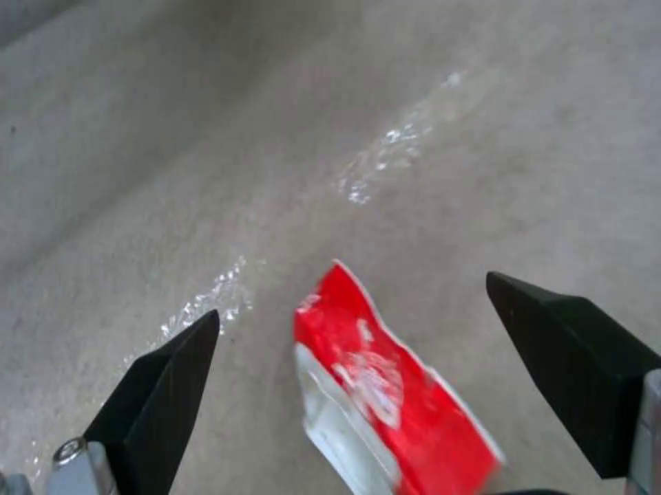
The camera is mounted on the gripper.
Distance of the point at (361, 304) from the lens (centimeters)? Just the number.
28.2
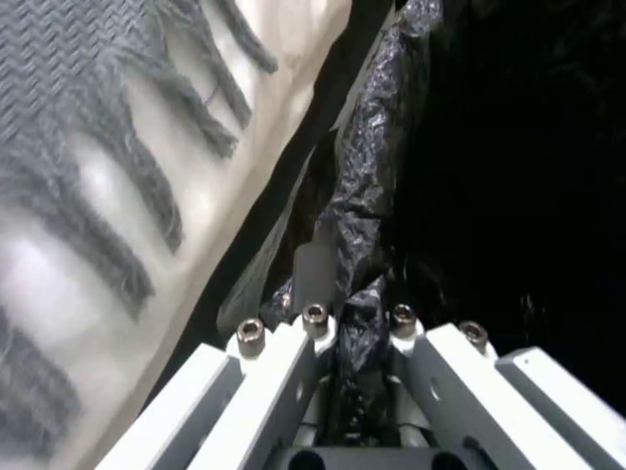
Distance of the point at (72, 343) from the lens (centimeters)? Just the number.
16.6
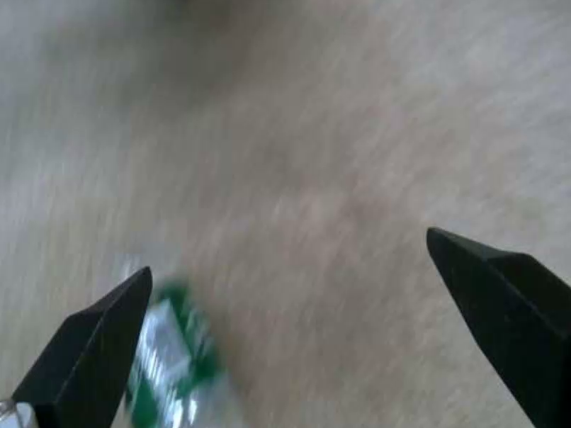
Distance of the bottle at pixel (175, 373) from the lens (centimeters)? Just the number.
18.9
